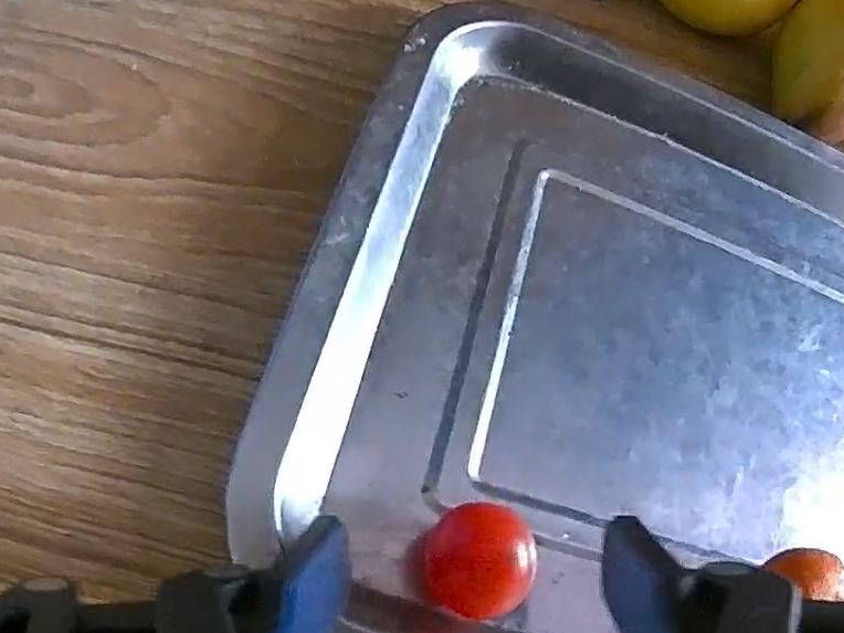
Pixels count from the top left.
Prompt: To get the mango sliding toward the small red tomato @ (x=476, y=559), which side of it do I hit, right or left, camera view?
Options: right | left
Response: right

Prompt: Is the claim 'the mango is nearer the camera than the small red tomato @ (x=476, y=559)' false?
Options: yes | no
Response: yes

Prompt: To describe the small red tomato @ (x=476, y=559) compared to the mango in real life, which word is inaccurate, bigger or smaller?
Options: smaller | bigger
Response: bigger

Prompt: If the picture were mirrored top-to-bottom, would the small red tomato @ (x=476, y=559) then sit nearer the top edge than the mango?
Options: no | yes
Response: yes

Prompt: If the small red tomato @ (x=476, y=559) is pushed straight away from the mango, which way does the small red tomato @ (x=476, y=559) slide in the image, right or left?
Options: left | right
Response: left

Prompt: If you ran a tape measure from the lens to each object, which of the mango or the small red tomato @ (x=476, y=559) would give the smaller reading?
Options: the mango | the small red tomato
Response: the small red tomato

